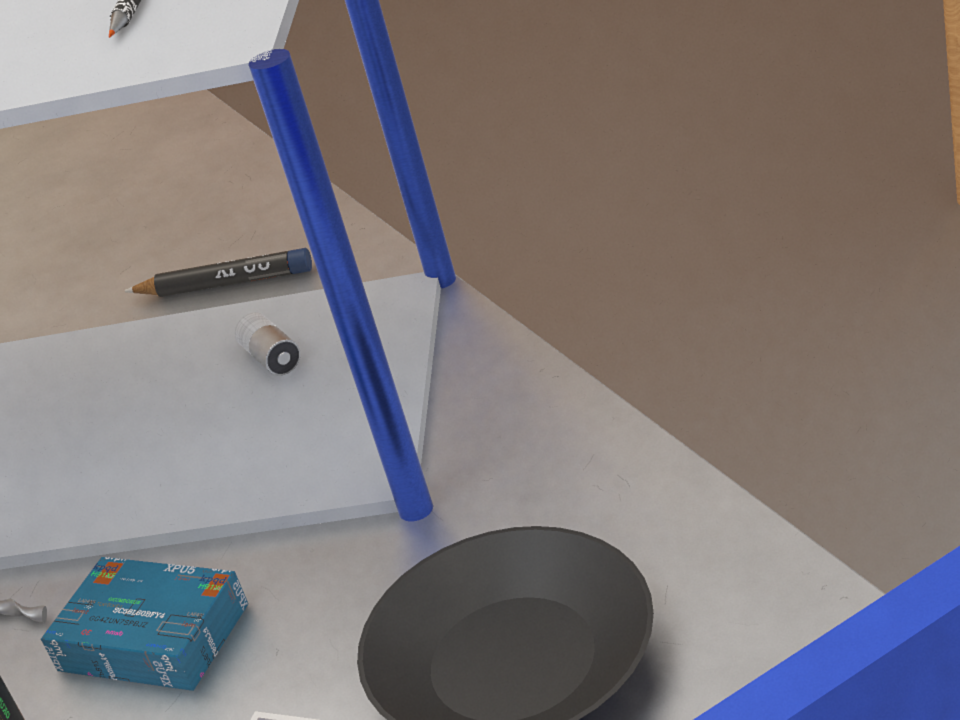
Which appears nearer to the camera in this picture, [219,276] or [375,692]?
[375,692]

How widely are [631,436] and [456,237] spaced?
1.645 metres

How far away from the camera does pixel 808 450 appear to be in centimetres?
202.6

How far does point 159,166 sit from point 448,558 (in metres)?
0.653

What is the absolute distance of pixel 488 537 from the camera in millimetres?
918

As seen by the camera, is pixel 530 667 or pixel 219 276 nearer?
pixel 530 667

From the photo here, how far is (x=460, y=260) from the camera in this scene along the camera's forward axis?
2.565 metres

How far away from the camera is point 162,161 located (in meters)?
1.452

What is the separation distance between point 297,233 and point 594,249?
49.26 inches

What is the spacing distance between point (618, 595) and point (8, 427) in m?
0.488

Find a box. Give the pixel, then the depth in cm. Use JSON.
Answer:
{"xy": [146, 622], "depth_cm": 92.0}

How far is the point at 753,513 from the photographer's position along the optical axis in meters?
0.922

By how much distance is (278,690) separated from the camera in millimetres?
894

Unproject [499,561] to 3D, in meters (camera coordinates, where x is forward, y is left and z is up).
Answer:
(0.914, -0.011, -0.110)

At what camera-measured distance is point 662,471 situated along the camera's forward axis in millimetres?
968

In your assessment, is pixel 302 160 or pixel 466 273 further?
pixel 466 273

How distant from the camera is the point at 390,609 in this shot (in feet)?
2.930

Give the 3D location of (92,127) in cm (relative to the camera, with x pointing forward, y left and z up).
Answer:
(154.4, 35.9, 21.5)
